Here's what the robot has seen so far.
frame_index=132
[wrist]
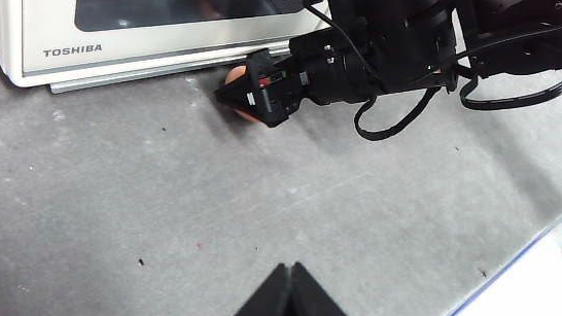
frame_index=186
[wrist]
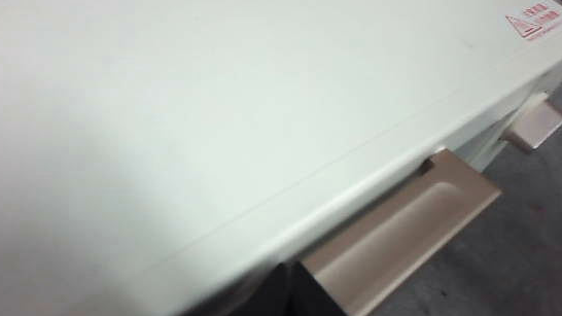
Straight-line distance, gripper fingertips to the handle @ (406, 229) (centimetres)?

4.8

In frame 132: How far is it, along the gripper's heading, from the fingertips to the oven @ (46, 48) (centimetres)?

22.4

